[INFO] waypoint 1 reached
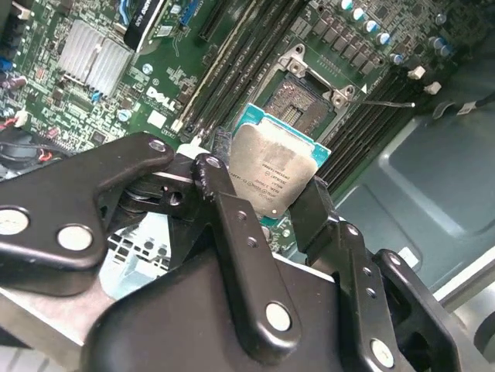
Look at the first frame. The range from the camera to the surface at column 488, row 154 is 19.6 centimetres.
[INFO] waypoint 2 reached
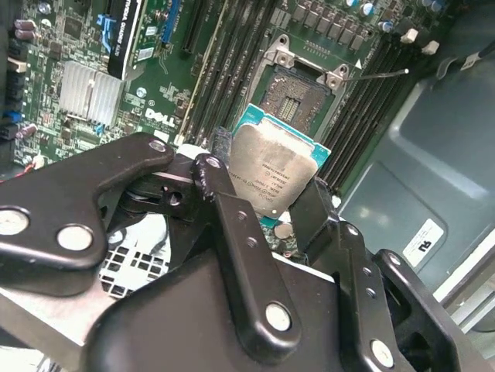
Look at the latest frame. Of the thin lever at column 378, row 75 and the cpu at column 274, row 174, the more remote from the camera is the thin lever.
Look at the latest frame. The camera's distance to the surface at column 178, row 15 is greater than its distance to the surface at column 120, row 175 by 15.2 centimetres.
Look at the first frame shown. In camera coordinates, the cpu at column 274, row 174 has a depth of 14.8 centimetres.
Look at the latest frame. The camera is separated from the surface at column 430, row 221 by 19.9 centimetres.
